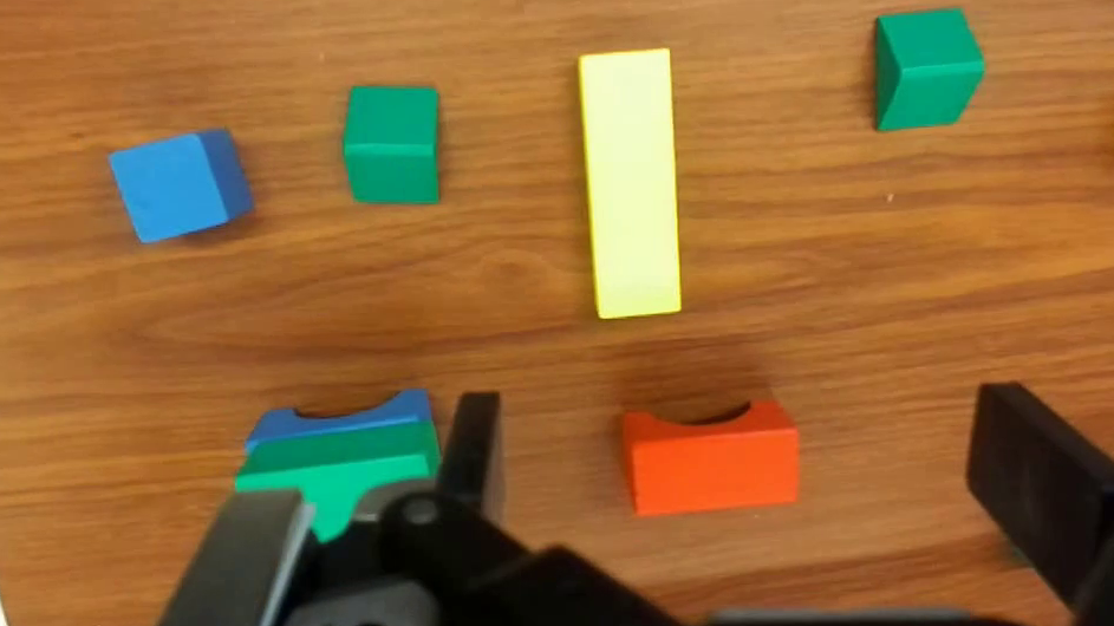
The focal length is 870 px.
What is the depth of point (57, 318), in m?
0.31
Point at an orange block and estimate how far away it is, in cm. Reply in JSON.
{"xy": [717, 465], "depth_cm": 32.0}
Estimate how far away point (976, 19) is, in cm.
30.7
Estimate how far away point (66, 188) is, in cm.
30.1
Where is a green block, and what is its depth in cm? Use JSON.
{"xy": [927, 43], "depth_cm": 29.5}
